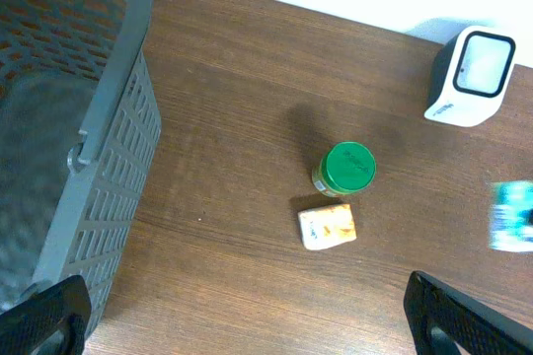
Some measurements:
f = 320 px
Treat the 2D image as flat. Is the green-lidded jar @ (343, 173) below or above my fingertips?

Above.

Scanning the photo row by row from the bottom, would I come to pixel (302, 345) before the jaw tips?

Yes.

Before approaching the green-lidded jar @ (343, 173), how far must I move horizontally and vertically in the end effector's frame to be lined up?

12.3 cm to the right, 10.6 cm down.

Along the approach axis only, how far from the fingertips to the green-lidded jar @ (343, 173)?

31.0 cm.

